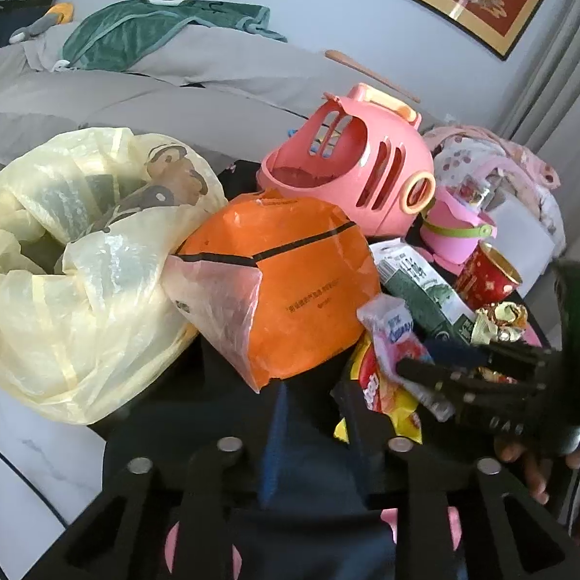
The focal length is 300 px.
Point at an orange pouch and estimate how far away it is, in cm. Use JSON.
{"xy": [274, 278], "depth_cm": 16.9}
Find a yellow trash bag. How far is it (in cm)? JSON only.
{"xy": [64, 310], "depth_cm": 12.1}
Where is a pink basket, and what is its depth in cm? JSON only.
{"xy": [358, 155], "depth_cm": 26.3}
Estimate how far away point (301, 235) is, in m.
0.19
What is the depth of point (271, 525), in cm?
12.3
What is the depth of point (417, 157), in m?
0.28
